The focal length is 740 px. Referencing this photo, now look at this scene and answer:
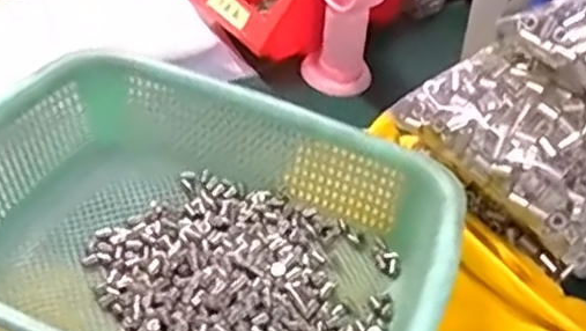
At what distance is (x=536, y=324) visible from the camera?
17.93 inches

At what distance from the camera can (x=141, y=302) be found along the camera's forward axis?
0.447m

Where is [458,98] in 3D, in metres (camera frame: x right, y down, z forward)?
(0.110, -0.044, 0.486)

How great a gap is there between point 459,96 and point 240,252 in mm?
177

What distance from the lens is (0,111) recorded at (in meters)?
0.473

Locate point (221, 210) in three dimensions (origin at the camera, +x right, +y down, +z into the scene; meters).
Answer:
(-0.048, 0.031, 0.510)

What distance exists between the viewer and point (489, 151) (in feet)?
1.505

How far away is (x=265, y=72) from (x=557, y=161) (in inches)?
12.44

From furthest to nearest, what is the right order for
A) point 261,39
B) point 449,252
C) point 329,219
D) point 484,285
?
point 261,39
point 329,219
point 484,285
point 449,252

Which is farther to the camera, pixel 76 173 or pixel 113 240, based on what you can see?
pixel 76 173

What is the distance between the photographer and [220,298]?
17.08 inches

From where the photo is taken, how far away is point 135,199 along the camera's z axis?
21.96 inches

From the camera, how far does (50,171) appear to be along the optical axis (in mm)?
528

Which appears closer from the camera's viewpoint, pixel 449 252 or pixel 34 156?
pixel 449 252

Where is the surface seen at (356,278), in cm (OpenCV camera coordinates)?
(4.2, 7.3, 47.8)

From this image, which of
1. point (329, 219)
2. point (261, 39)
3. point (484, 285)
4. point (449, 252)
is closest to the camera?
point (449, 252)

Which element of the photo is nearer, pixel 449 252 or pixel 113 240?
pixel 449 252

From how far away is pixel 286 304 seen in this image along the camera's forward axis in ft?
1.445

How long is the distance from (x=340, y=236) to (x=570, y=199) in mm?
155

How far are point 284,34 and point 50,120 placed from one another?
0.220m

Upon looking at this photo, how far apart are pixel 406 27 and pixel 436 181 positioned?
317 mm

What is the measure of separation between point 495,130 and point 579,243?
8.7 cm

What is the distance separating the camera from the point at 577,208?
421 millimetres
